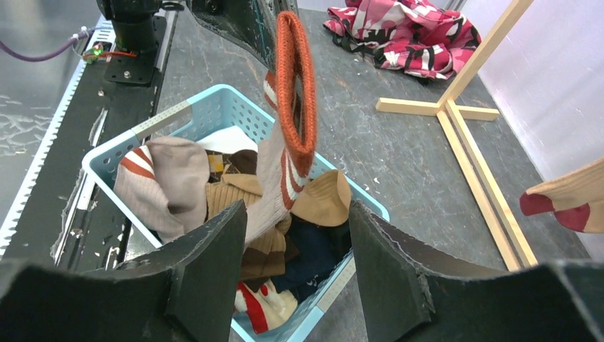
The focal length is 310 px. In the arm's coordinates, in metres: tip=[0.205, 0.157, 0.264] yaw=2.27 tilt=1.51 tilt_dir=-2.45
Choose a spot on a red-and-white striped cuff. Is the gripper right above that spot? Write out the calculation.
Red-and-white striped cuff: at (288, 93)
Going straight down, the gripper lands at: (297, 206)
Gap right in the image ≈ -0.014 m
Gap up in the image ≈ 0.021 m
Image right, in the arm's axes = (cos(yaw), sin(yaw)) = (cos(2.27), sin(2.27)) = (-0.644, 0.765)
Image up, in the arm's axes = (-sin(yaw), cos(yaw)) = (-0.765, -0.644)
Move = gap right × image right + gap up × image up = -0.014 × (-0.644, 0.765) + 0.021 × (-0.765, -0.644) = (-0.007, -0.024) m
Goal = tip + move = (0.205, 0.157) + (-0.007, -0.024) = (0.198, 0.133) m
Distance to move = √((-0.007)² + (-0.024)²) = 0.025 m
Lined up (within 0.02 m)? 0.025 ≥ 0.02, so no
